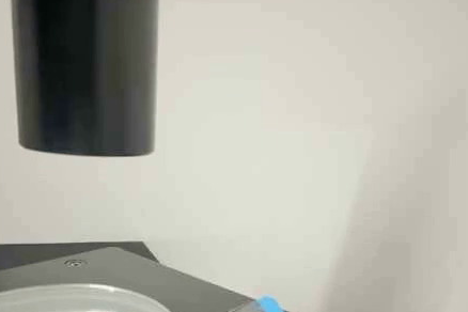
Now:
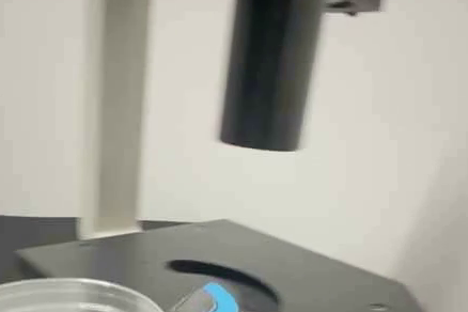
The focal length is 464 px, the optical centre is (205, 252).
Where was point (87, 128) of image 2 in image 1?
out of view
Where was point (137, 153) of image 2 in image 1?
out of view
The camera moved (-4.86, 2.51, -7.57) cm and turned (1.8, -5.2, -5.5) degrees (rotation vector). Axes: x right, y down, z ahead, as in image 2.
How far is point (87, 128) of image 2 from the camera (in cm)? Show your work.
Same point in image 1: out of view, so can't triangulate
Depth: about 32.6 cm
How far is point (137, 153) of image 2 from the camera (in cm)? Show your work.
Same point in image 1: out of view, so can't triangulate
Depth: about 34.3 cm
